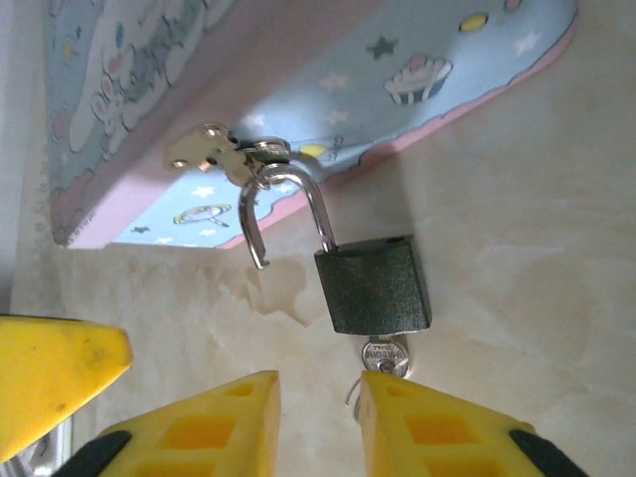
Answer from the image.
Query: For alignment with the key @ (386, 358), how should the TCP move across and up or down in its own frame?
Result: It's 2.3 centimetres right and 2.1 centimetres down in the gripper's frame.
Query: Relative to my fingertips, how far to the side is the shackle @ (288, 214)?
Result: It comes to 1.3 centimetres left.
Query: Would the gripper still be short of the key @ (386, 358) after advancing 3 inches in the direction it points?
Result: No.
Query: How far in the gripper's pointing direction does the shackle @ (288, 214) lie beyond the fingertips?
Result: Approximately 8.9 centimetres.
